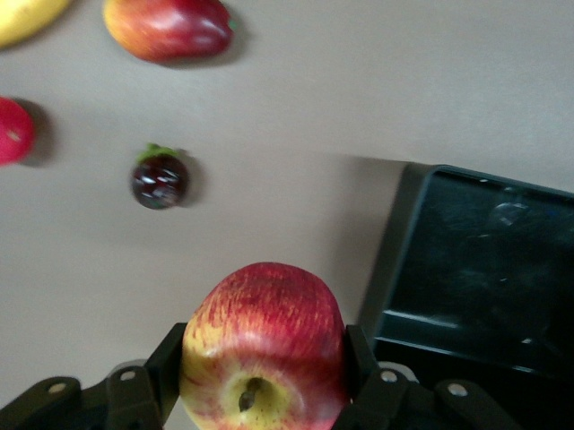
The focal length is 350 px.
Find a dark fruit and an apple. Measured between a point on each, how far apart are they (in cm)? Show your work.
Dark fruit: pixel (160, 176), depth ≈ 34.9 cm
Apple: pixel (264, 351), depth ≈ 12.1 cm
Difference across the image ≈ 15.1 cm
Depth difference = 34.9 − 12.1 = 22.8 cm
Total distance = √(difference across the image² + depth difference²) = √(15.1² + 22.8²) = 27.3 cm
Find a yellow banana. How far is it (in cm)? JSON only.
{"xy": [22, 17], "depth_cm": 33.3}
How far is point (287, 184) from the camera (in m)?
0.392
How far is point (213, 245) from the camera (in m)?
0.419
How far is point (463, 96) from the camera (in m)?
0.353
